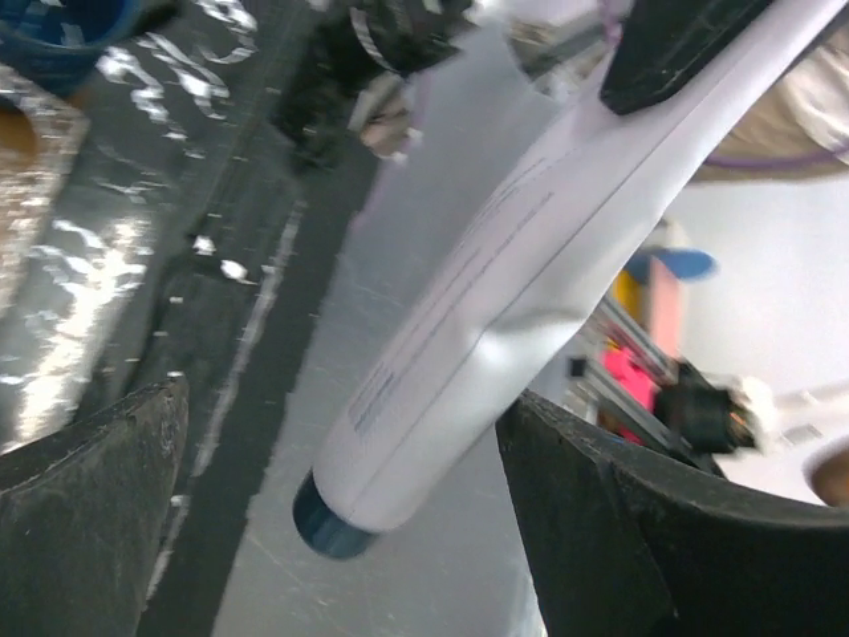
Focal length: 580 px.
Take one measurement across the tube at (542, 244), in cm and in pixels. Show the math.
Physical size ≈ 2.9 cm
Edge pixels: (488, 201), (602, 293)
Size in the image = √((602 − 488)² + (293 − 201)²) = 146 px
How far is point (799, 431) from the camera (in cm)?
83.9
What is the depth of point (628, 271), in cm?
201.9
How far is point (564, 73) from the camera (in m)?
0.814
